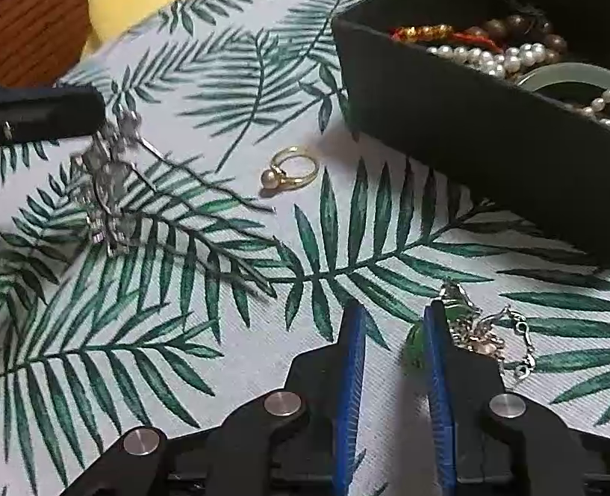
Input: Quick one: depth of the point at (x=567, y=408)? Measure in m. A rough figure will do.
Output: It's roughly 0.11m from the lens.
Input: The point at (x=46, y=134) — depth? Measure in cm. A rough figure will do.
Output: It's 15cm away.
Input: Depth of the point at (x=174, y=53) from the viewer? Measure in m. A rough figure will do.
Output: Roughly 0.29m from the viewpoint.
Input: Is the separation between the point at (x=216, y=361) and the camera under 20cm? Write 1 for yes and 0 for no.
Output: 1
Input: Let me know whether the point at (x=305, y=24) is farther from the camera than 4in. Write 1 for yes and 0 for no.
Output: 1
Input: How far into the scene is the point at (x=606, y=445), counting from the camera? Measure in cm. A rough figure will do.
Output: About 6cm.
